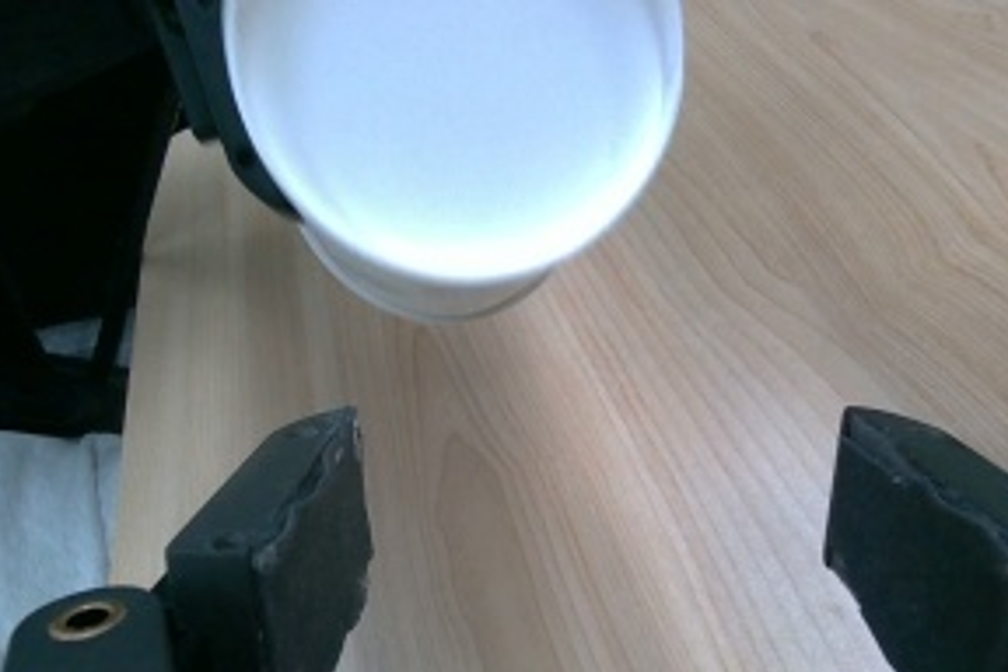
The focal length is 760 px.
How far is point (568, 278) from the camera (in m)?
0.297
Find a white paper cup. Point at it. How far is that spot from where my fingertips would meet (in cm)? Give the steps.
Where the fingertips would meet: pixel (597, 477), depth ≈ 11.2 cm
White paper cup: pixel (460, 120), depth ≈ 9.5 cm
Forward = object depth - fingertip depth = 9.5 - 11.2 = -1.7 cm
Right of the fingertips ≈ -1.9 cm
Down from the fingertips ≈ -4.6 cm
Straight-line distance = sqrt(forward^2 + right^2 + down^2) = sqrt((-1.7)^2 + (-1.9)^2 + (-4.6)^2) = 5.3 cm
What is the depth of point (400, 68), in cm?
9.3
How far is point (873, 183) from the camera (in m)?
0.289
